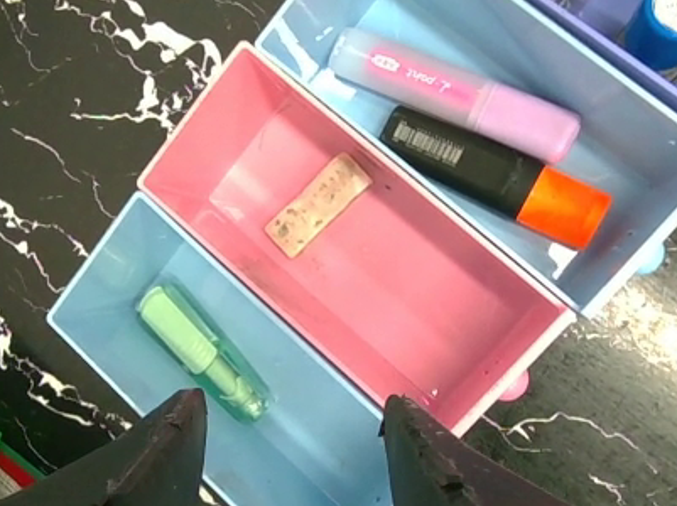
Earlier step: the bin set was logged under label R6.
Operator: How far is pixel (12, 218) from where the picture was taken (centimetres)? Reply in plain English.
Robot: I'd say 37.0 cm.
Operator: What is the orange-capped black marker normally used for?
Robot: Highlighting or marking text
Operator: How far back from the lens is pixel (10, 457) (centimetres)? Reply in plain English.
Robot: The depth is 35.8 cm.
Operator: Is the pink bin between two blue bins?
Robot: Yes, the pink bin sits between two blue ones.
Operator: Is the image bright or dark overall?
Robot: Bright overall
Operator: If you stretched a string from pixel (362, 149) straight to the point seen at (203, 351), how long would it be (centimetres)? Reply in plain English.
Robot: Around 13.1 cm, point to point.
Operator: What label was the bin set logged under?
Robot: R6
